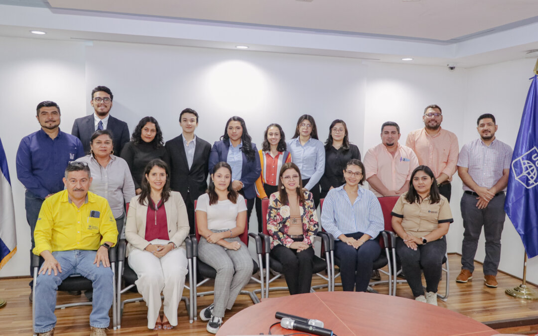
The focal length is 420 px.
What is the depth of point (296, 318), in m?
2.160
